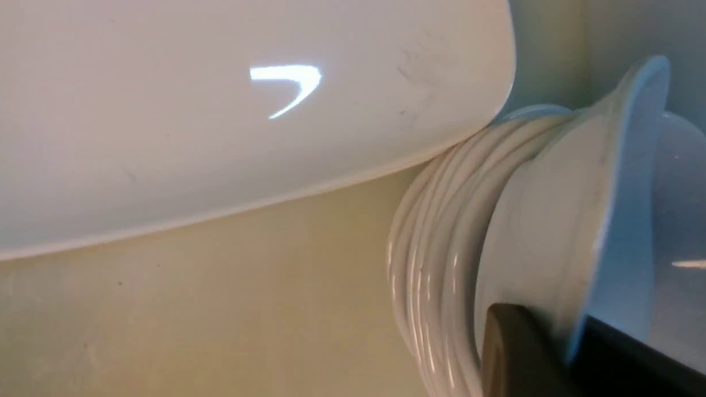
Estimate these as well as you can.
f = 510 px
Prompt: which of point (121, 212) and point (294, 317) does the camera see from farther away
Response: Point (294, 317) sits farther back.

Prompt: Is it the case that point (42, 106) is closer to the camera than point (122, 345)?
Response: Yes.

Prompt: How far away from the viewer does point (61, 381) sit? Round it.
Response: It's roughly 18 centimeters from the lens.

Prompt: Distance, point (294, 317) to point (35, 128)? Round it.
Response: approx 12 centimeters

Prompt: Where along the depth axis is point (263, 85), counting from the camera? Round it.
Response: Point (263, 85) sits about 17 centimeters away.

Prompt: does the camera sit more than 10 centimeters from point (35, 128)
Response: Yes.

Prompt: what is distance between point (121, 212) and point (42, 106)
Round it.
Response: Just about 4 centimeters.

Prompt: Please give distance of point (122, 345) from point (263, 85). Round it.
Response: Looks like 11 centimeters.

